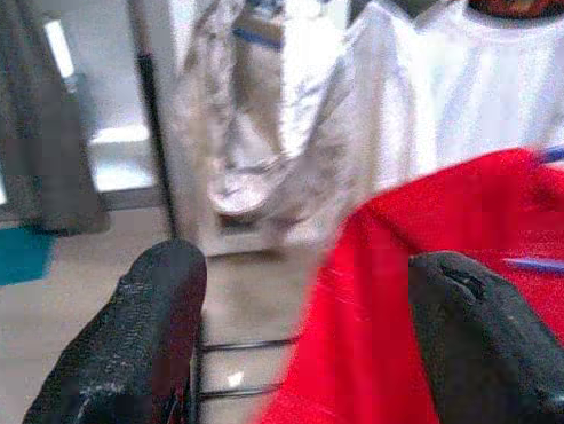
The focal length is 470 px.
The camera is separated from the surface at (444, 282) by 8.4 cm.
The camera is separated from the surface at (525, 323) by 6.9 cm.
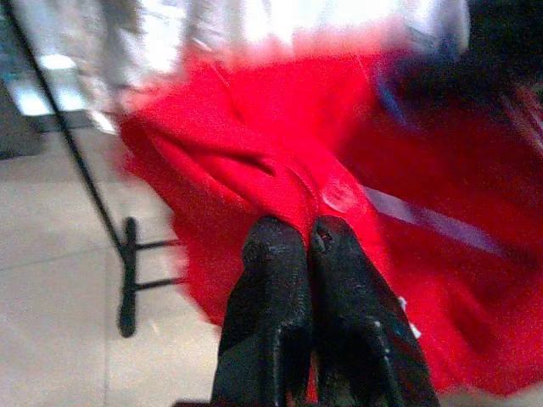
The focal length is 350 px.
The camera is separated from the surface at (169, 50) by 47.2 cm.
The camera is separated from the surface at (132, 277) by 86.2 cm.
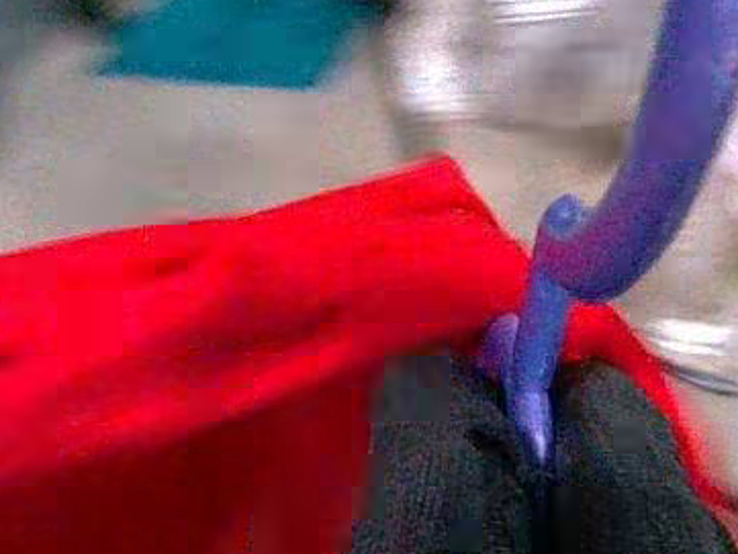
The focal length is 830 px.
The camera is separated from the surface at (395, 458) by 6.7 cm.
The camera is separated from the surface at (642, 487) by 6.5 cm.
